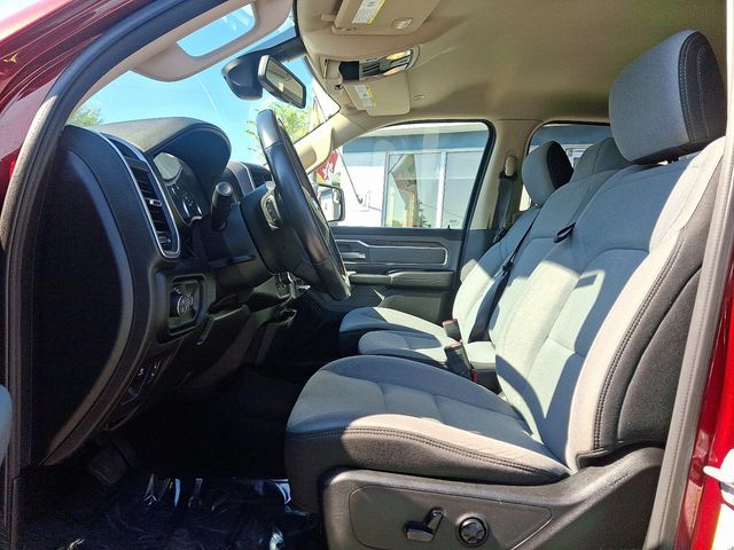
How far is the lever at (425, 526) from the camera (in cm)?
71.0
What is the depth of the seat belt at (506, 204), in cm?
217.0
